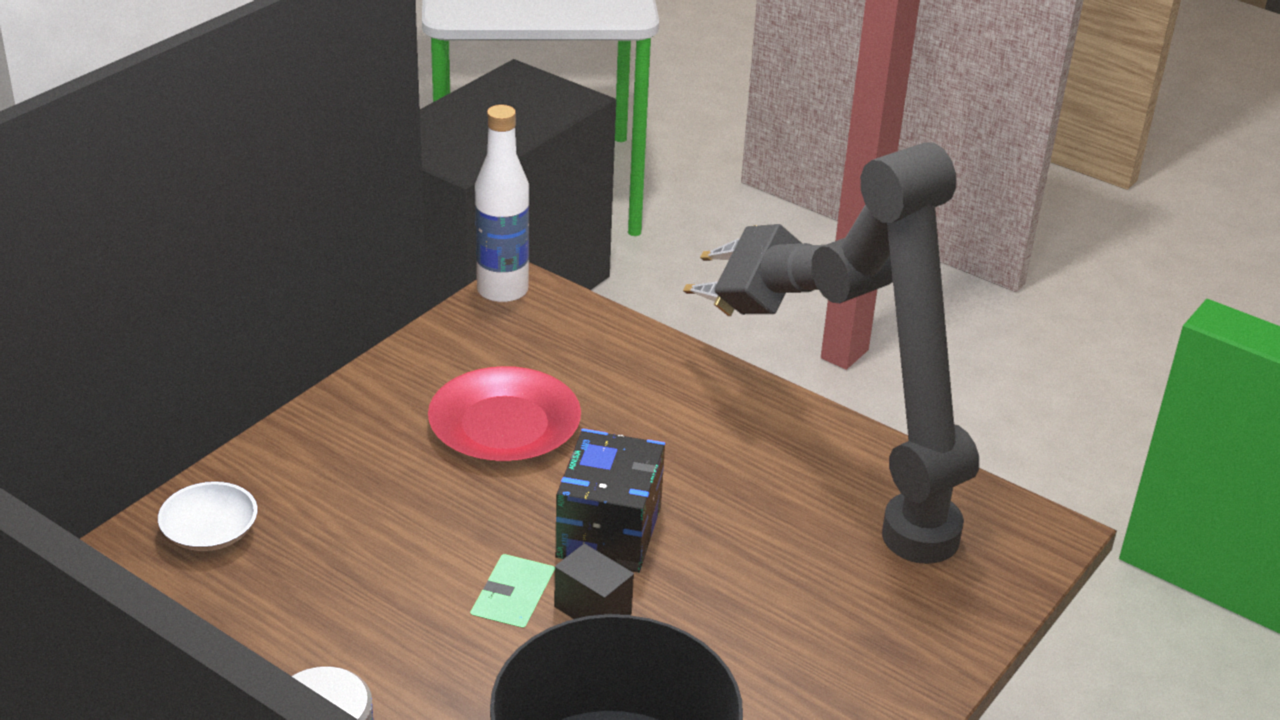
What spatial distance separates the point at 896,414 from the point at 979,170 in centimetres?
54.9

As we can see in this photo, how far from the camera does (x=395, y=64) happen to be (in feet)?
6.70

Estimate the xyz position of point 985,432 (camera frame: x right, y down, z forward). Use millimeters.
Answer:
(600, 126, 3053)

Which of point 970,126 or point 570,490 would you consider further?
point 970,126

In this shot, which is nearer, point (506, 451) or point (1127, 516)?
point (506, 451)

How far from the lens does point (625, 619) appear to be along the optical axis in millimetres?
1467

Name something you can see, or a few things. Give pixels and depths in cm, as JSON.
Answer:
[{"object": "box", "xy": [610, 497], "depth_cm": 163.8}, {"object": "card", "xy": [513, 591], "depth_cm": 164.8}]

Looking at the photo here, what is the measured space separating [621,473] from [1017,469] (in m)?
1.47

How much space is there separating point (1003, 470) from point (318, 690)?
1727 millimetres

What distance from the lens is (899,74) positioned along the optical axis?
9.396ft

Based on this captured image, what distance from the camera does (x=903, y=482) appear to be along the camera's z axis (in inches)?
65.72

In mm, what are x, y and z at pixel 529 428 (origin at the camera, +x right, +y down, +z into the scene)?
(-116, 72, 1840)

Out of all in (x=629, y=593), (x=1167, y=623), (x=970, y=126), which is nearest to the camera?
(x=629, y=593)

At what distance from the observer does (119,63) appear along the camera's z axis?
1718 millimetres

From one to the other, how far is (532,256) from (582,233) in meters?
0.15

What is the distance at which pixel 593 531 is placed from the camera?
1.66m

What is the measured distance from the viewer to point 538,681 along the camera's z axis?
1473 millimetres

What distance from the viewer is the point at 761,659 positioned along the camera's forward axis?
62.67 inches
